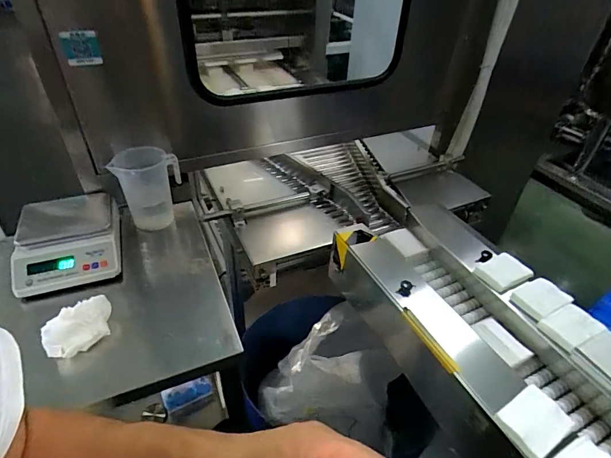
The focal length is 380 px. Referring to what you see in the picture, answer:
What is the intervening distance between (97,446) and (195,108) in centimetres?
86.5

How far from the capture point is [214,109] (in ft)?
3.165

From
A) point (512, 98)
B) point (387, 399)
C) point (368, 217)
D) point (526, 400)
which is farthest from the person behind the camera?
point (512, 98)

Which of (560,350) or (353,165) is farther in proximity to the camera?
(353,165)

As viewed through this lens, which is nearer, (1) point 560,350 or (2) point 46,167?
(1) point 560,350

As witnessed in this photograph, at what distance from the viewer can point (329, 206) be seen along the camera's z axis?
1.076m

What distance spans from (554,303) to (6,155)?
1.952 meters

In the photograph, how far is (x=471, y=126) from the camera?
3.775ft

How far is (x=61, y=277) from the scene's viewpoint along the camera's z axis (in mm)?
756

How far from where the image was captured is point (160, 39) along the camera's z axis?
39.63 inches

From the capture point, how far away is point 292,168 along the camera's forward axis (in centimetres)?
120.7

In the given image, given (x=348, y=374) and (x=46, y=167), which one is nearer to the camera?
(x=348, y=374)

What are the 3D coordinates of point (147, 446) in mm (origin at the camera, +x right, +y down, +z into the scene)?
(-129, 177, 313)

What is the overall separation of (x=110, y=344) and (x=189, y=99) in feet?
2.090

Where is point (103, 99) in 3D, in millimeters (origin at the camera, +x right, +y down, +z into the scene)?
(-683, -441, 1301)

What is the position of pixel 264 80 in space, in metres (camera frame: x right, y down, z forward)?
(-0.219, -0.797, 2.062)

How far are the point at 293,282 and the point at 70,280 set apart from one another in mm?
786

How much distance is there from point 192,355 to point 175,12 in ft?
2.401

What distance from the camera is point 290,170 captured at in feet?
3.963

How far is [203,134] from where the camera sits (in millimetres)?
1110

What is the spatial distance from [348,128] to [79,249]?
32.80 inches

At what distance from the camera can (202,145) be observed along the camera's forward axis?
1.163 metres

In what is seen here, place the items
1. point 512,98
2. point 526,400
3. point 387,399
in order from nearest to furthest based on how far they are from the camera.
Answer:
point 526,400 → point 387,399 → point 512,98
